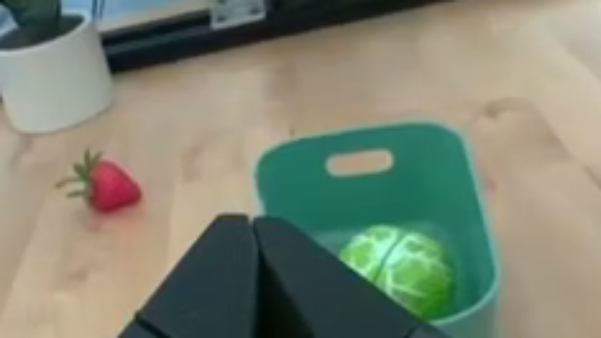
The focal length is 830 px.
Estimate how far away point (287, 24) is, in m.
0.745
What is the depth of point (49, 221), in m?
0.549
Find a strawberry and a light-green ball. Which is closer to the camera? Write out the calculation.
Strawberry: at (101, 183), depth ~ 53.4 cm
Light-green ball: at (395, 257), depth ~ 35.2 cm
Depths: 35.2 < 53.4
Closer: light-green ball
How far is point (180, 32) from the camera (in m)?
0.798
